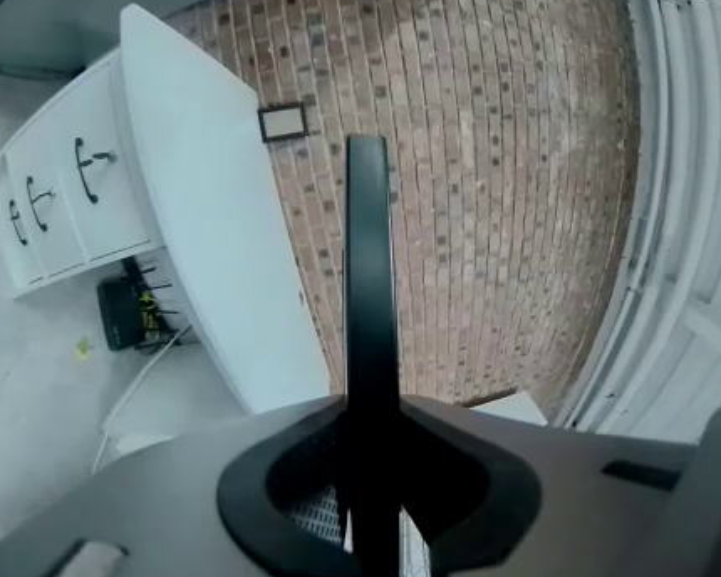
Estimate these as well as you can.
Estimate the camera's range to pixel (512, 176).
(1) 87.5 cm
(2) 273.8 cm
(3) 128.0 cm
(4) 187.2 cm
1

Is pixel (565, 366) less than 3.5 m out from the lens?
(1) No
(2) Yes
2

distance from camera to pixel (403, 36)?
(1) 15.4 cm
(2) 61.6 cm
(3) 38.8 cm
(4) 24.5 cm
2

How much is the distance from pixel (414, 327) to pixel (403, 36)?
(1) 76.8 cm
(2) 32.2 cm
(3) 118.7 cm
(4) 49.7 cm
3

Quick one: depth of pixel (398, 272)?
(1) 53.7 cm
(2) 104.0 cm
2

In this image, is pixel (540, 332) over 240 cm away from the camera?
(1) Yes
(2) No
2

